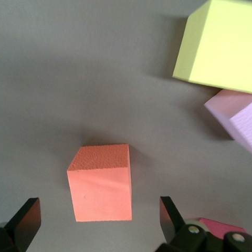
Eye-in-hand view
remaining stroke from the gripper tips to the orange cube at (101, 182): 2.9cm
